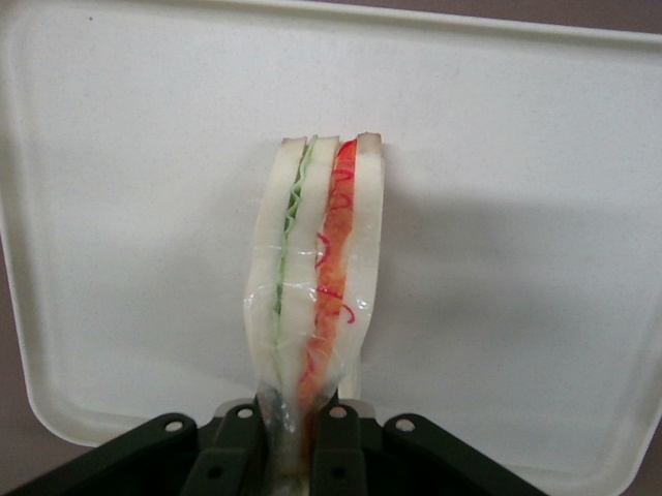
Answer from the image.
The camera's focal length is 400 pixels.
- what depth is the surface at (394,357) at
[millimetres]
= 240
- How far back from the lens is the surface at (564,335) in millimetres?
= 229
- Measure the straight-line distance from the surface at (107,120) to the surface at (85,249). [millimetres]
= 76
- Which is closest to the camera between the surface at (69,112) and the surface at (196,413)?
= surface at (69,112)
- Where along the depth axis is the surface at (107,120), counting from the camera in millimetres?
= 209
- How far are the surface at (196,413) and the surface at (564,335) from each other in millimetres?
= 232
